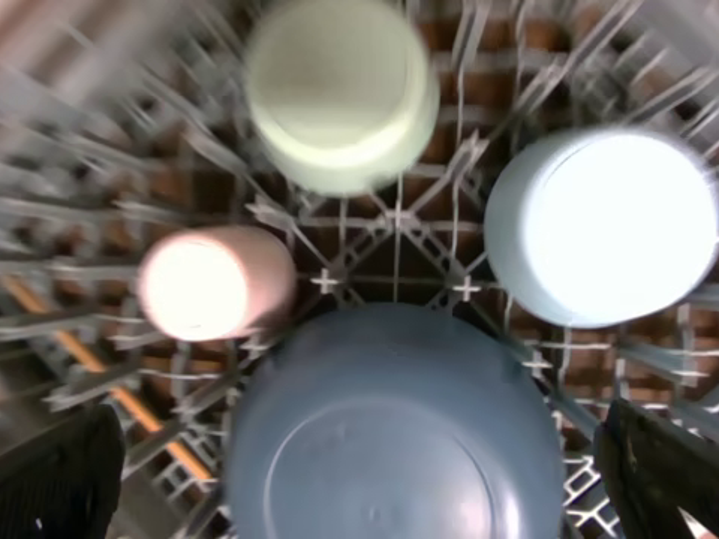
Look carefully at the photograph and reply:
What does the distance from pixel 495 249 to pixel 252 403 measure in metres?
0.163

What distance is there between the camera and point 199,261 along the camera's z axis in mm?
247

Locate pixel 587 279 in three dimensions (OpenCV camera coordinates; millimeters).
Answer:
(116, 5, 247)

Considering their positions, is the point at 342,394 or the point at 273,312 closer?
the point at 342,394

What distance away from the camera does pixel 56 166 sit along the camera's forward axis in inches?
14.06

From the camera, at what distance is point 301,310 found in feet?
1.119

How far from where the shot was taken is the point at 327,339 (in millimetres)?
269

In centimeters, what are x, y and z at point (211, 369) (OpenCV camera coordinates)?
(-10.7, 7.2, 35.1)

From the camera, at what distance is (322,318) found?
0.289m

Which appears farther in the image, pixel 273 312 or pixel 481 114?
pixel 481 114

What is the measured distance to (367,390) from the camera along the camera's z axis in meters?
0.243

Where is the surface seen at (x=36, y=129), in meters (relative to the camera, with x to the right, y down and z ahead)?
(-0.218, -0.095, 0.321)

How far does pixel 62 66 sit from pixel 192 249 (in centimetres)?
16.2

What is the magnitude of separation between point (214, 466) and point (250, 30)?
315mm

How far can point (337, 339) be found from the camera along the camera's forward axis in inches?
10.48

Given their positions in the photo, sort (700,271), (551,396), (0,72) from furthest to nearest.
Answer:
(551,396) > (0,72) > (700,271)

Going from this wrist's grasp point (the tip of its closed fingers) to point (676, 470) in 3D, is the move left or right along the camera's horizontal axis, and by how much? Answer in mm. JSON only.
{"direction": "right", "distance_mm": 50}

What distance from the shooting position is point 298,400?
0.251 meters

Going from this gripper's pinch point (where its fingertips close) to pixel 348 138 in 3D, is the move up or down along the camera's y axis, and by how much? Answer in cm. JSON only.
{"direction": "up", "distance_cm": 10.3}

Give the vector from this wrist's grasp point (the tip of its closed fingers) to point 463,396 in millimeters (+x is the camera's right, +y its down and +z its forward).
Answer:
(53, 28, 144)

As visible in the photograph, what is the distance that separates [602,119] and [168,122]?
302 mm

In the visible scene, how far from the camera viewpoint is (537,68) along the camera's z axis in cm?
32.5

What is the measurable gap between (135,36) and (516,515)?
359mm

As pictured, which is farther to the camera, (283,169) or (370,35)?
(283,169)

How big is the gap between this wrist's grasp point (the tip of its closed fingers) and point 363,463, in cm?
15.7

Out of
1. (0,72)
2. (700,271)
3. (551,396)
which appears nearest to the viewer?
(700,271)

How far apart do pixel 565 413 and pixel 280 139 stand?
25.3cm
